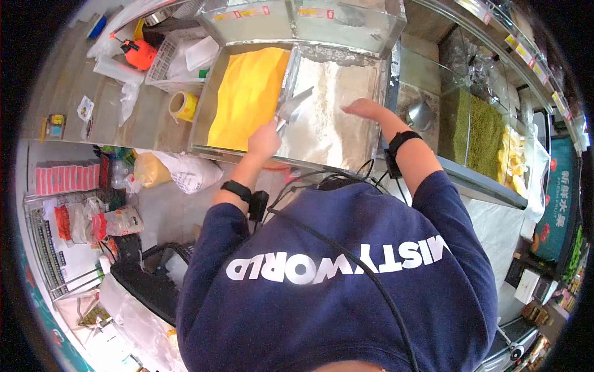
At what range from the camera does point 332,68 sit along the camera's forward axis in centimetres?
57.9

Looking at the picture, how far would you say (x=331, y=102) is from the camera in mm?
610

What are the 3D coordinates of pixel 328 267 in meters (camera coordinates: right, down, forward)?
(0.025, 0.076, 0.190)

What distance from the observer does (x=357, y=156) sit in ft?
1.902

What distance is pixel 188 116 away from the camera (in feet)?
1.871

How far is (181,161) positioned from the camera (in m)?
1.112

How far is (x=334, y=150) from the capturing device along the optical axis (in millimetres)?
573

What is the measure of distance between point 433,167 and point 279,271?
28.3 cm

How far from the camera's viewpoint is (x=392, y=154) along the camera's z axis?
13.43 inches

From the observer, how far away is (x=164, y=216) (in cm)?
150.3

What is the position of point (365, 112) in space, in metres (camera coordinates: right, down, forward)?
(0.145, -0.197, 0.409)

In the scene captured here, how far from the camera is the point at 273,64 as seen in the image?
550mm

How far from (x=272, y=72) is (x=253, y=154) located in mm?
387

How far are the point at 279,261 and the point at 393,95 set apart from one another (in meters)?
0.514

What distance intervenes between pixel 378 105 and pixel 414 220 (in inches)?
12.10

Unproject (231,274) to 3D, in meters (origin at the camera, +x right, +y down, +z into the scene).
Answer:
(-0.083, 0.090, 0.192)

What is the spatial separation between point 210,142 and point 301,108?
36.3cm
